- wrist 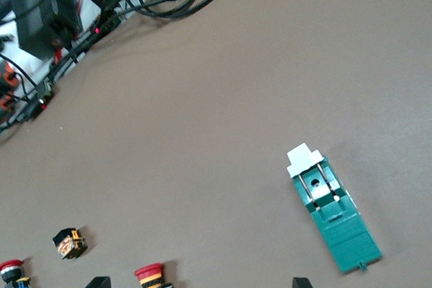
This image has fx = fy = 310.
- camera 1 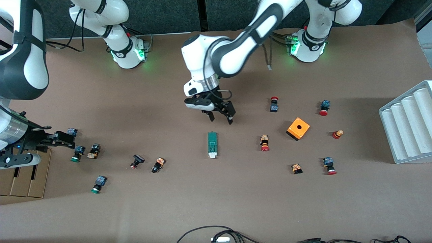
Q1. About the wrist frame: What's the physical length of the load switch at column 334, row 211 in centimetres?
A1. 14.1

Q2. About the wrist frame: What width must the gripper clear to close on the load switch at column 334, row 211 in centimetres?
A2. 4.4

